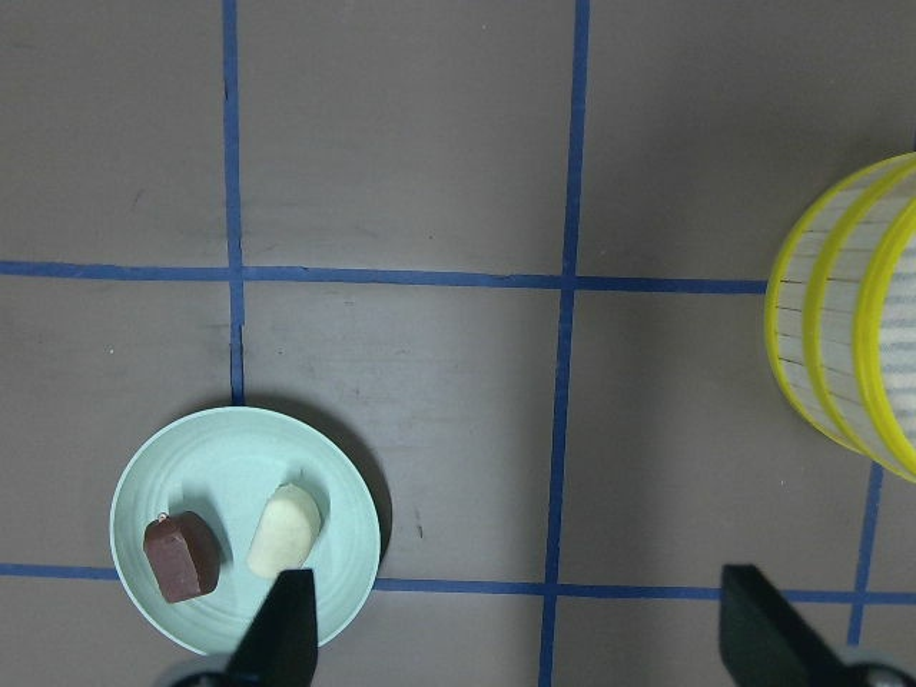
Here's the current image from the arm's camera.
> Can the hand, opened 89 mm, get around the white bun at (284, 528)?
Yes
> The length of the white bun at (284, 528) is what?
I'd guess 66 mm.
> The white bun at (284, 528) and the brown bun at (181, 556): distance?
Around 75 mm, point to point.
> Work out how far the brown bun at (181, 556) is from the camera's viewpoint.
465 mm from the camera.
